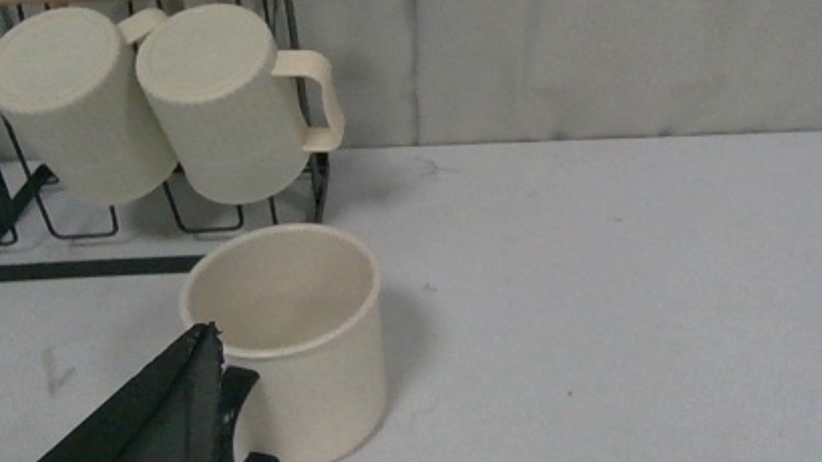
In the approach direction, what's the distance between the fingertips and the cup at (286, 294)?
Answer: Roughly 26.0 cm ahead of the tips.
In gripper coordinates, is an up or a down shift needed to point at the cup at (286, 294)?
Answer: You'd move down.
